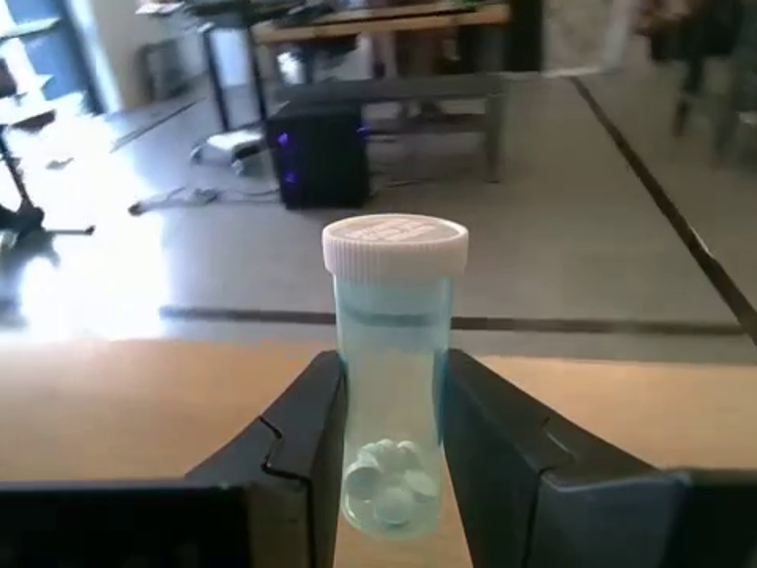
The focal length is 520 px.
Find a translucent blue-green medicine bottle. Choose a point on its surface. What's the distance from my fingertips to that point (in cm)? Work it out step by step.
Where the fingertips would meet: pixel (396, 373), depth ≈ 10.9 cm
Translucent blue-green medicine bottle: pixel (393, 253), depth ≈ 8.2 cm
Ahead = object depth - fingertip depth = 8.2 - 10.9 = -2.7 cm
Right of the fingertips ≈ -0.3 cm
Down from the fingertips ≈ -2.4 cm
Total distance = √(ahead² + right² + down²) = √((-2.7)² + (-0.3)² + (-2.4)²) = 3.6 cm
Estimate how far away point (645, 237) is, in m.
2.210
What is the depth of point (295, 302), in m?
2.006
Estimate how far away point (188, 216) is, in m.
2.788
